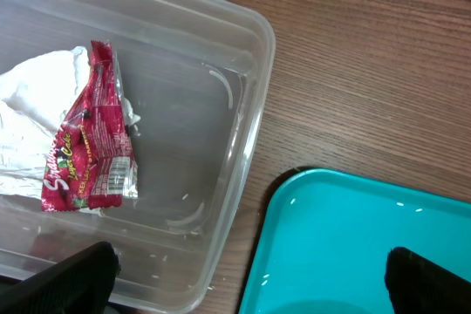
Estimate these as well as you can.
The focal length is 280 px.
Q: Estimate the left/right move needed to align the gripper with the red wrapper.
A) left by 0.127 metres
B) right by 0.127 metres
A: A
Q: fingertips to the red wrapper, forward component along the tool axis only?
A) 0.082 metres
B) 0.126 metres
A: B
